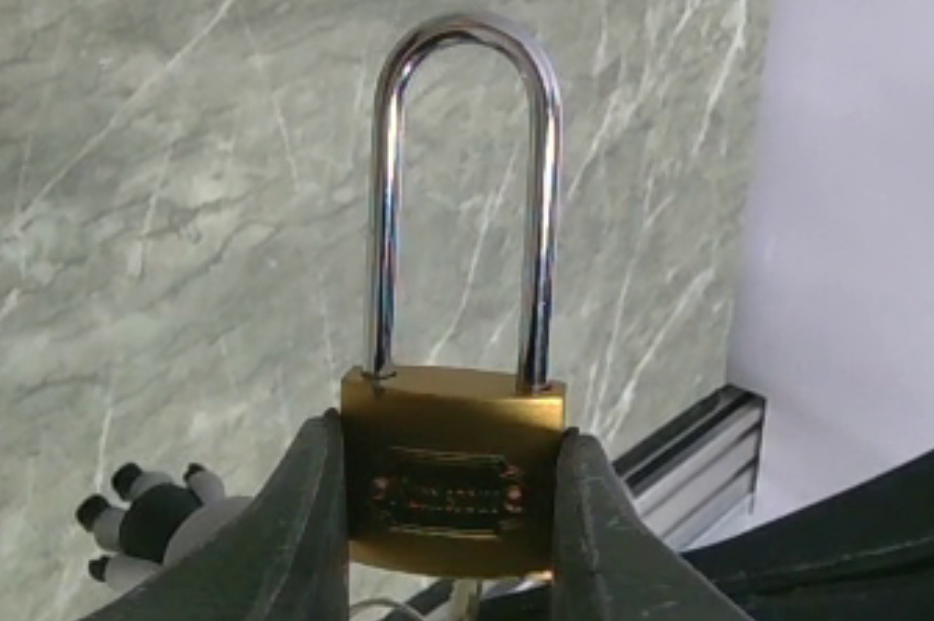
Prompt: To reach the small brass padlock, which vertical direction in the picture must the thin steel shackle travel?
Response: down

Prompt: Is the small brass padlock too wide to fit in a gripper that opens to 1 cm? True or false?
Response: true

